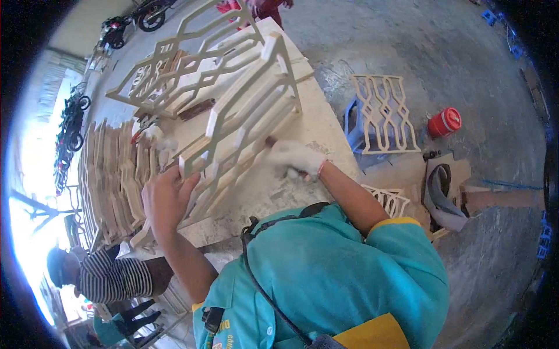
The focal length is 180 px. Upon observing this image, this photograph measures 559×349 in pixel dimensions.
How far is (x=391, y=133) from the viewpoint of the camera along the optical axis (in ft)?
2.466

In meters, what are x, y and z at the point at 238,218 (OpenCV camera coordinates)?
(-0.146, 0.111, 0.543)

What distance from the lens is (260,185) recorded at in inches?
20.65

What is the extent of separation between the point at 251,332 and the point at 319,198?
394 mm

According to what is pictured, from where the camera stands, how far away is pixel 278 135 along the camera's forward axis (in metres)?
0.471

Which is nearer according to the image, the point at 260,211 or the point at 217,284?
the point at 217,284

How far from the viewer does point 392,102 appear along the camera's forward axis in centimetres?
74.8

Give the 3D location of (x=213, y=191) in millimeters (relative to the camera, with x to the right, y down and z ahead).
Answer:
(-171, 20, 403)

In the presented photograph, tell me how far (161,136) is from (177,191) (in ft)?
1.668

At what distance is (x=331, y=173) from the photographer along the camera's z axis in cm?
36.9

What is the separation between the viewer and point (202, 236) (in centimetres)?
57.8

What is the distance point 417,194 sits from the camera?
102.3cm

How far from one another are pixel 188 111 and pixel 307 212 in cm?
52.2

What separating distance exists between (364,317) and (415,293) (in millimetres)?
58

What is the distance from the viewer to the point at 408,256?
0.542ft

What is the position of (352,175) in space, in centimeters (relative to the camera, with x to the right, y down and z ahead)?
(19.0, -2.2, 47.3)

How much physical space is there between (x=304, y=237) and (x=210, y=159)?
197 mm

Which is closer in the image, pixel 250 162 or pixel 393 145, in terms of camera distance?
pixel 250 162

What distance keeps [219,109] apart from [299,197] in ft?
1.146

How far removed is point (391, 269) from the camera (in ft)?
0.510

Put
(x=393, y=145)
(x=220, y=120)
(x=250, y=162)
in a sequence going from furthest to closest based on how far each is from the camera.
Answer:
1. (x=393, y=145)
2. (x=250, y=162)
3. (x=220, y=120)

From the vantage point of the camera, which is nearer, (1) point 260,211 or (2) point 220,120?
(2) point 220,120

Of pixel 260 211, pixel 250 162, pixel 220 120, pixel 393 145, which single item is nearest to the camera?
pixel 220 120
